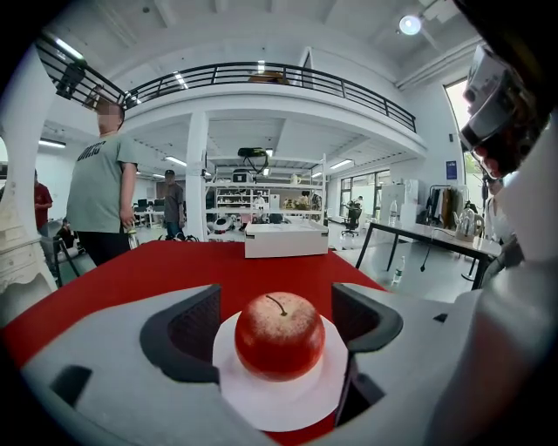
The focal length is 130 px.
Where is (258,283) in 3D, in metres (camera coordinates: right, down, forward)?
(-0.042, 0.124, 0.248)

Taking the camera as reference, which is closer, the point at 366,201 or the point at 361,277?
the point at 361,277

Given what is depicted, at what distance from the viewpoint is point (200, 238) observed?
74.53 inches

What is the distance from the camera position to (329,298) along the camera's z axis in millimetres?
203

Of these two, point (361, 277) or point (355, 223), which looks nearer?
point (361, 277)

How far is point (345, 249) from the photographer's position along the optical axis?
2.877 m

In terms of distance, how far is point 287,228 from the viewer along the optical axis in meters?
0.403

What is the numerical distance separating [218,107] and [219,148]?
2.402m

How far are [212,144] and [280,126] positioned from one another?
2040 mm

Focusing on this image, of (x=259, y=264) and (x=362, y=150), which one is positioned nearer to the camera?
(x=259, y=264)

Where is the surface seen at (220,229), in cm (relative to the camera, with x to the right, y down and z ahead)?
(-98.9, 13.2, 209.6)

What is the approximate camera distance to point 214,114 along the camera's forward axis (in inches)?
67.09

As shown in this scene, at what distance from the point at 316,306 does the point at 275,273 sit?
0.409 ft

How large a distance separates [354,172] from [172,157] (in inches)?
270.28

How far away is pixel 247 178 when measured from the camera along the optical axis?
81.82 inches

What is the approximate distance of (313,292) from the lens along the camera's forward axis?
0.222 meters

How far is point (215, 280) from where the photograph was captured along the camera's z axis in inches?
9.56
